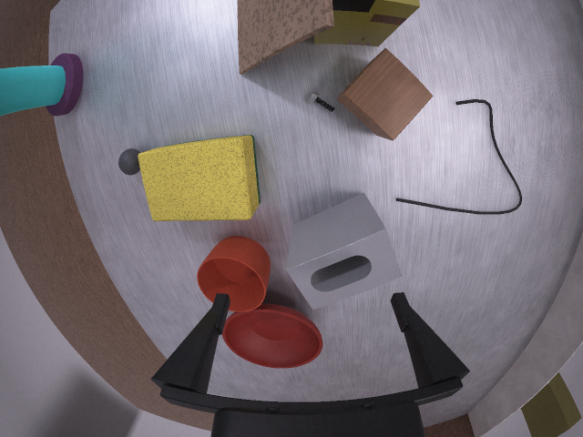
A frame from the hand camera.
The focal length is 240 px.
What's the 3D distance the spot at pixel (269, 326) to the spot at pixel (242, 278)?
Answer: About 85 mm
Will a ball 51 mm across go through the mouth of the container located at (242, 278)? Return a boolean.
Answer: True
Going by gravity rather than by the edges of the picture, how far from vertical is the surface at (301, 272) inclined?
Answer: About 90°
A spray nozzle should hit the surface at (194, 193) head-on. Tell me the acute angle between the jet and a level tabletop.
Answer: About 90°
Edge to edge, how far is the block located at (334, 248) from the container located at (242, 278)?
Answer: About 41 mm
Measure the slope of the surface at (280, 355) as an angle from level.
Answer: About 50°
